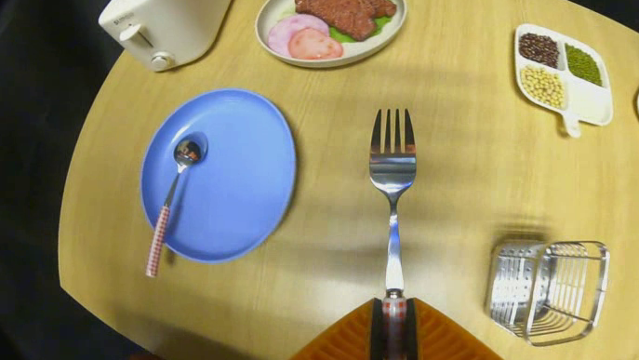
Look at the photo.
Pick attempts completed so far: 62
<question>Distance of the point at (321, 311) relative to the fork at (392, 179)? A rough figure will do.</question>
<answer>Approximately 20 cm.</answer>
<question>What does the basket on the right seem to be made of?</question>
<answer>Shiny metal</answer>
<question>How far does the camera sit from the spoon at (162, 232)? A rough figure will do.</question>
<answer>Approximately 30 cm.</answer>
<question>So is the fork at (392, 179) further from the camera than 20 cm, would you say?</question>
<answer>No.</answer>
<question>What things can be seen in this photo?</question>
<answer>There is a fork, a spoon on a blue plate, a wire basket, a divided dish of beans, a plate of food and part of a white appliance.</answer>
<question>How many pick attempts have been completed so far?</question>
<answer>So far, 62 pick attempts have been completed.</answer>
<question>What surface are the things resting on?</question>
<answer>A light wooden table</answer>
